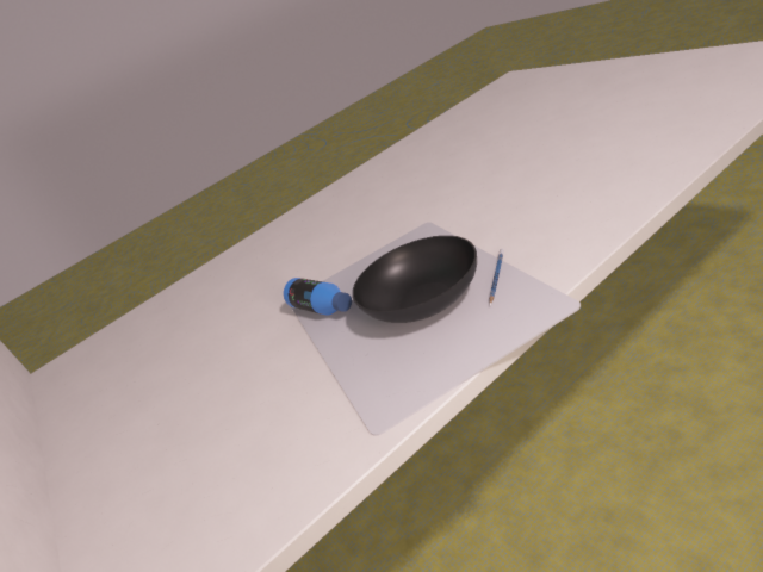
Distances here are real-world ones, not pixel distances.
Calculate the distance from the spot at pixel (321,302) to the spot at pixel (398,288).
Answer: Roughly 12 cm.
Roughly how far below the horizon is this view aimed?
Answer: Roughly 28°.
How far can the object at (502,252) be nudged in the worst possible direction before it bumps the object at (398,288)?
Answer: Roughly 3 cm.
